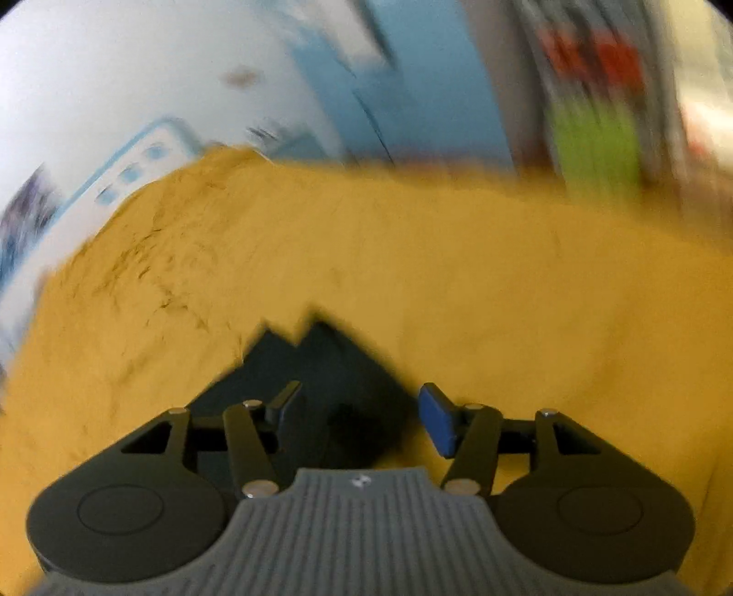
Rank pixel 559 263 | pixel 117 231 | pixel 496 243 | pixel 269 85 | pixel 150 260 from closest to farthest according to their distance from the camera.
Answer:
pixel 559 263 < pixel 496 243 < pixel 150 260 < pixel 117 231 < pixel 269 85

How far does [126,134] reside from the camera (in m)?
1.295

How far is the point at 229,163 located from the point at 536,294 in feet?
3.916

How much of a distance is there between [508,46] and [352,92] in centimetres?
87.5

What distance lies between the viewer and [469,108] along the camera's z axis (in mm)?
1181

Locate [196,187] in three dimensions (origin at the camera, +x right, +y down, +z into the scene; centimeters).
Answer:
(-59.9, -43.3, 106.8)

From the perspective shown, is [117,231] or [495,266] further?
[117,231]

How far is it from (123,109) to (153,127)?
0.224 meters

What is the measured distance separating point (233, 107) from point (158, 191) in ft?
2.806

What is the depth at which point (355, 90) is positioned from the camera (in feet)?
5.078

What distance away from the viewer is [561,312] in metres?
0.178

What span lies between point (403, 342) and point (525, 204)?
0.171 metres

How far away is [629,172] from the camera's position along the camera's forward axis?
2.630ft

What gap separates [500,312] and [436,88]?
137.4 centimetres

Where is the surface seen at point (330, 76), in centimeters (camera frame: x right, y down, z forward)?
(-19.2, -129.2, 159.7)

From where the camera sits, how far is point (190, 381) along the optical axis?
1.027ft

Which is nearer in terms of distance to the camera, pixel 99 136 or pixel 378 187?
pixel 378 187

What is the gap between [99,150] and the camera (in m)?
1.234

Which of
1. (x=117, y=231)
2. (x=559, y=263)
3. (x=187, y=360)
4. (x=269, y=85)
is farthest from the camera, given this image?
(x=269, y=85)

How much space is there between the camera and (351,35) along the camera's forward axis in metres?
1.202

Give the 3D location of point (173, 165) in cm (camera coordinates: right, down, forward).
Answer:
(-98.1, -73.9, 146.4)

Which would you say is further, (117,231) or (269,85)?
(269,85)

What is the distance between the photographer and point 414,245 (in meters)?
0.301
